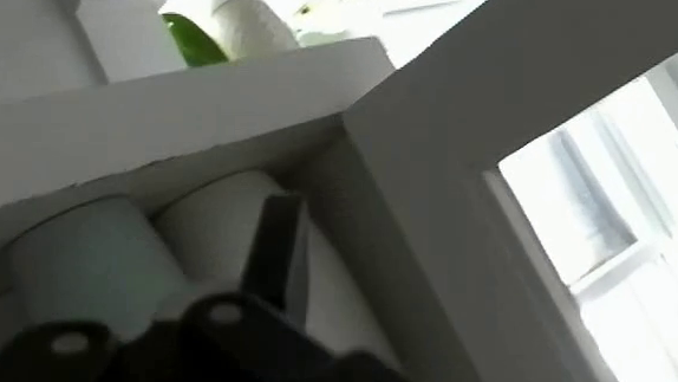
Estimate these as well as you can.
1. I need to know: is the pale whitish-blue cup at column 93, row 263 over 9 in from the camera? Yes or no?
yes
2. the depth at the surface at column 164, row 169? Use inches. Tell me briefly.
14.4 in.
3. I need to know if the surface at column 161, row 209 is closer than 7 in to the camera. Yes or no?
no
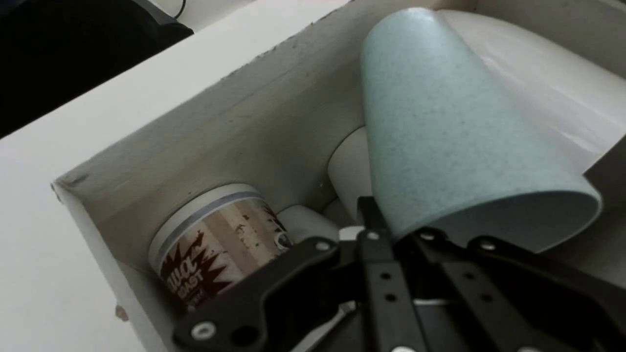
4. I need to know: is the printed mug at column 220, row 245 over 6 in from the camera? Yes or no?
yes
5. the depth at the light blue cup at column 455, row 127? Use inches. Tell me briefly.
5.2 in.
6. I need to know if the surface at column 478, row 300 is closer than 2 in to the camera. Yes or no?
no
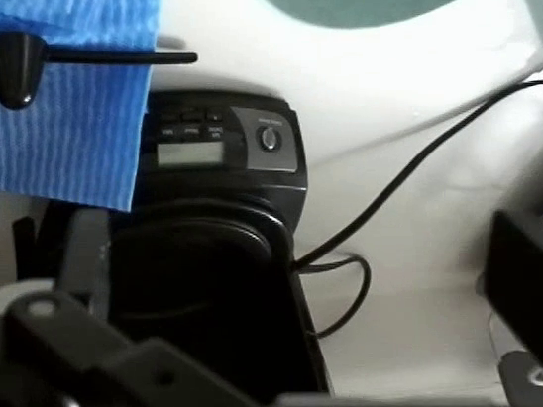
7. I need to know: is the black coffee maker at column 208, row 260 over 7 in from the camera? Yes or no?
yes
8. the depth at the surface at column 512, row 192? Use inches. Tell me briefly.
22.9 in.
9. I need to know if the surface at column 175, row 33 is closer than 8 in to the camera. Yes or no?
no
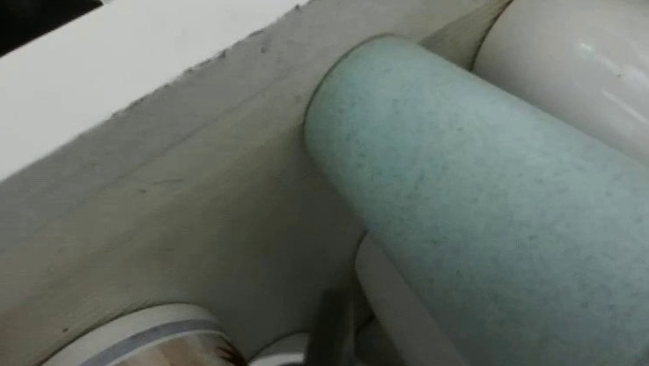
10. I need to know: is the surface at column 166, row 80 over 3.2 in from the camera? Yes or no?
yes
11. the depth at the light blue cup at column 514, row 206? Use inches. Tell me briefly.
6.8 in.
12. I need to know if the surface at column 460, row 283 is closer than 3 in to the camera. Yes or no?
no
